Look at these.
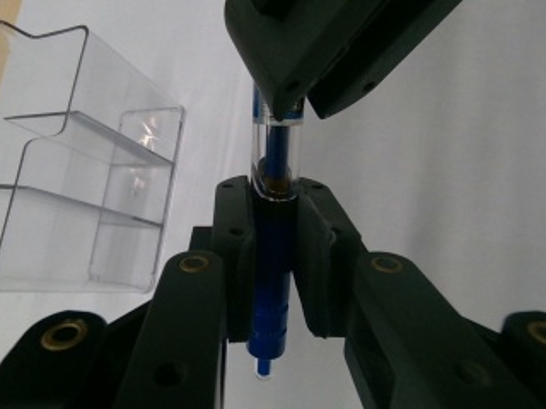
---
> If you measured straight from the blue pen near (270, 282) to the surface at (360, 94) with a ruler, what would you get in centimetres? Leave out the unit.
5.0
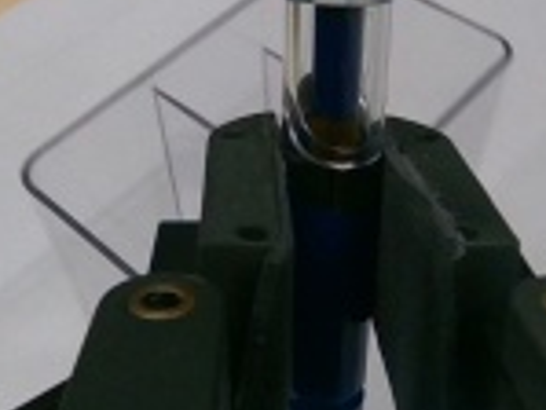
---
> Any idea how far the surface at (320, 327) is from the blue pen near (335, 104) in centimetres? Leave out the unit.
2.9
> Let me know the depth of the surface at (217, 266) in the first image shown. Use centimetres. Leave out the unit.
7.0
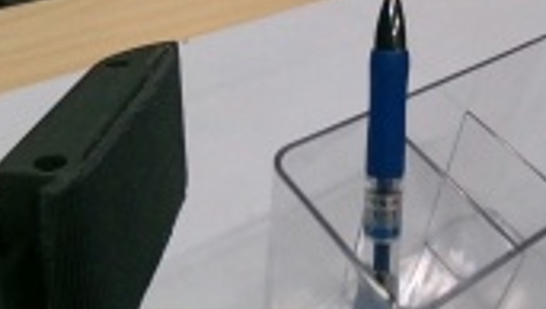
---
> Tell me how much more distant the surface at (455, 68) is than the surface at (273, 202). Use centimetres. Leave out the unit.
18.5
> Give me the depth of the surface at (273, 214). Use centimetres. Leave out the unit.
20.7
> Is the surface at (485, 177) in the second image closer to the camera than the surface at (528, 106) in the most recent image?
no
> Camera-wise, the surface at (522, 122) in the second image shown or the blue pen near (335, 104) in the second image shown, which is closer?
blue pen near (335, 104) in the second image shown
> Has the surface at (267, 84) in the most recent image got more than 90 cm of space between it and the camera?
no
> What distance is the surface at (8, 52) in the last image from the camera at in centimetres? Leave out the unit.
40.5
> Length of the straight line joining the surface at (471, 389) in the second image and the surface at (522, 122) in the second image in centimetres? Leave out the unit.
26.0
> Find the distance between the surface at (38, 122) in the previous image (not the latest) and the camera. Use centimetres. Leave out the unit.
33.3
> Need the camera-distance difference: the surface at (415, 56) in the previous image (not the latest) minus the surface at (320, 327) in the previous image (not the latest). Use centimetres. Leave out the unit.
15.2
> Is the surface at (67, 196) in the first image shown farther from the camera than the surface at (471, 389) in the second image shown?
yes
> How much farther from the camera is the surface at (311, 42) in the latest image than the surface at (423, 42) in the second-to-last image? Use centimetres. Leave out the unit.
15.1
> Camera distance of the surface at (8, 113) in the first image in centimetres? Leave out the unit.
19.0
